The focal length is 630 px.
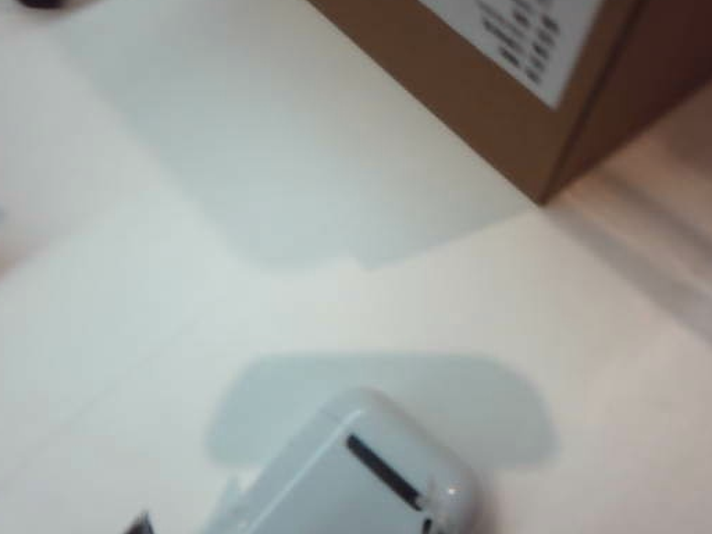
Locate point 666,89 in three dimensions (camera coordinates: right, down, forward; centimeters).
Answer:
(9.3, -5.3, 19.3)

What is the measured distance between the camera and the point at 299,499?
0.13 metres

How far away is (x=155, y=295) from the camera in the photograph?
180mm

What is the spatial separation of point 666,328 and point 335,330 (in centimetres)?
9.1

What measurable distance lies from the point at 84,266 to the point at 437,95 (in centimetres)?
12.0

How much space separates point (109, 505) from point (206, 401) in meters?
0.03

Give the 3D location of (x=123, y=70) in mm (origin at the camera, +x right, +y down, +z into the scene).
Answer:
(-82, -69, 224)

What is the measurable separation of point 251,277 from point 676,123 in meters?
0.15

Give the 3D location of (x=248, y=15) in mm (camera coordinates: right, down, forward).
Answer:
(-40, -93, 238)

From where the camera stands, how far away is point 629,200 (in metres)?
0.20

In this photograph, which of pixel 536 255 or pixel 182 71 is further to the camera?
pixel 182 71

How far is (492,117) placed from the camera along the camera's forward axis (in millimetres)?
188

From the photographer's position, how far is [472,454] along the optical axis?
6.20 inches

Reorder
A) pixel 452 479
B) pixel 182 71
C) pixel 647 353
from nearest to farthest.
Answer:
pixel 452 479, pixel 647 353, pixel 182 71

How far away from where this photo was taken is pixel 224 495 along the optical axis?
5.98 inches

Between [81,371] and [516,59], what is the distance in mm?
141

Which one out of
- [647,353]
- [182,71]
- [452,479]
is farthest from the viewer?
[182,71]

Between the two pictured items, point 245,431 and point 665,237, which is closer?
point 245,431

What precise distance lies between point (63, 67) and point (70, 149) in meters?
0.04

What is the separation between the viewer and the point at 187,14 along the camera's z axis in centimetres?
23.9

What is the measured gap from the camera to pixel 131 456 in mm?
157

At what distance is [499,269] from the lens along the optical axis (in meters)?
0.18

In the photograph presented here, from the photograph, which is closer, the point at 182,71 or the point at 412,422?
the point at 412,422
